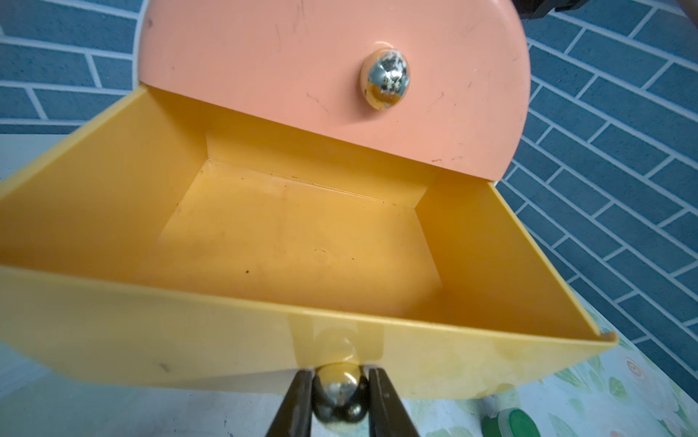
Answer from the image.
The glossy knob at column 384, row 78 is roughly 2.2 cm across.
